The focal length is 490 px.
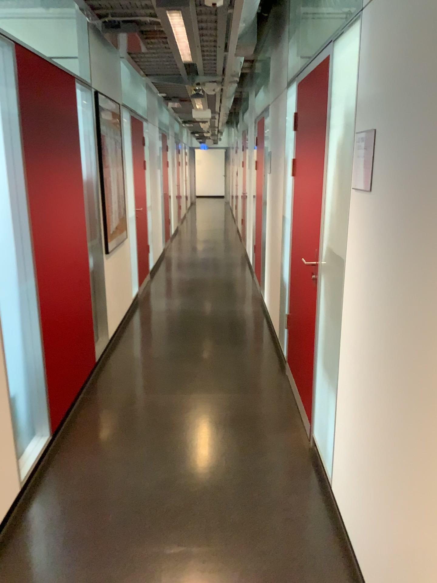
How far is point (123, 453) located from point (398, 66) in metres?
2.33

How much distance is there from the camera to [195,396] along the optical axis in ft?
11.3

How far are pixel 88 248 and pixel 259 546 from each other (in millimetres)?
2373

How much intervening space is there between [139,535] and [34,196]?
1.76m

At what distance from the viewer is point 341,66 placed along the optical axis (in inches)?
83.4

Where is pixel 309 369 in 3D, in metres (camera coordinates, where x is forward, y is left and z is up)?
(3.15, -0.59, -0.54)

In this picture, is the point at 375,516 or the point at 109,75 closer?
the point at 375,516

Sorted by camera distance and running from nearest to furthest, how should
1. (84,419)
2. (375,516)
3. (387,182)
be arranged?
(387,182)
(375,516)
(84,419)

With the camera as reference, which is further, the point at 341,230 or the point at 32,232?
the point at 32,232

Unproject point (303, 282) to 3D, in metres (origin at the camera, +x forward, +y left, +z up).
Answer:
(3.25, -0.57, 0.02)

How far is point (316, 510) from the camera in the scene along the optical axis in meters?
2.30

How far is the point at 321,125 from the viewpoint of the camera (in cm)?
293

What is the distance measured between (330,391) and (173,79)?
10.5 feet

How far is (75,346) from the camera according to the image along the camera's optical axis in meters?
3.32

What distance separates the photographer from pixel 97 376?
3.77 m

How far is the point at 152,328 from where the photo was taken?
482 cm

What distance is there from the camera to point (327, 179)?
2.36 meters

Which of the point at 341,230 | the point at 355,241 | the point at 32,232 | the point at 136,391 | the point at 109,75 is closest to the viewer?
the point at 355,241

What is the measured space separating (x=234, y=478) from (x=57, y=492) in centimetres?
89

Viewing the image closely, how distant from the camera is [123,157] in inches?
191

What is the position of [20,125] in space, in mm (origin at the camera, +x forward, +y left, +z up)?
(2467, 998, 809)

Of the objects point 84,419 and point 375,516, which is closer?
point 375,516

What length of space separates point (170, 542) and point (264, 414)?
121cm
